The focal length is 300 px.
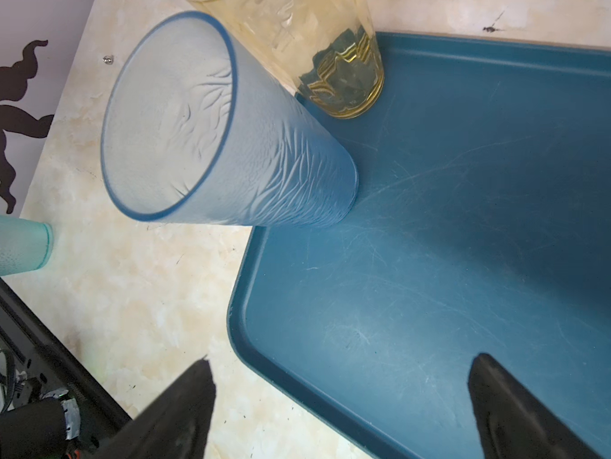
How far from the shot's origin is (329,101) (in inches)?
8.47

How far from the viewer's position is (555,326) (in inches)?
6.58

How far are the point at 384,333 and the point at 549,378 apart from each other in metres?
0.10

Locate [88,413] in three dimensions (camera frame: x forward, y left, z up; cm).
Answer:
(35.4, 21.7, -17.3)

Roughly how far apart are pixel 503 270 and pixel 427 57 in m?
0.16

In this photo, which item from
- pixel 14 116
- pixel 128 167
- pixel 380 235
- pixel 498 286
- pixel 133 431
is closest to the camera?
pixel 133 431

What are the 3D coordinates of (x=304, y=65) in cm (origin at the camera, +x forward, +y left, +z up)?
(17.0, 0.0, 8.9)

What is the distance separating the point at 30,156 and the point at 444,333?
25.11 inches

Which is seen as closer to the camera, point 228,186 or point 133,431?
point 133,431

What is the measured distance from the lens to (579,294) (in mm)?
162

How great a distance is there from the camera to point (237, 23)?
13.8 cm

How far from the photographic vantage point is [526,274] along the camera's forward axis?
17.5 centimetres

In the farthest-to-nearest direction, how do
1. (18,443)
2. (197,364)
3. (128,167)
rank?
1. (18,443)
2. (128,167)
3. (197,364)

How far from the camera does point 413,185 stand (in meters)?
0.21

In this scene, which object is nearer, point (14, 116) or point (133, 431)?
point (133, 431)

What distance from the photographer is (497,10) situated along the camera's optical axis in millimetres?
195

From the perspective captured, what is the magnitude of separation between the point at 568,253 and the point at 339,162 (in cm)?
15.2

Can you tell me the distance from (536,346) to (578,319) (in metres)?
0.03

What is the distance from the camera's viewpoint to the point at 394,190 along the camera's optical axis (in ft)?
0.72

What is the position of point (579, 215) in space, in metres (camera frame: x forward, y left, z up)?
(0.163, -0.167, 0.007)

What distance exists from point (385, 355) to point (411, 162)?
13.2 centimetres

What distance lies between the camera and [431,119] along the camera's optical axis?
21.0 centimetres

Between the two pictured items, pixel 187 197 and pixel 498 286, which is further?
pixel 498 286
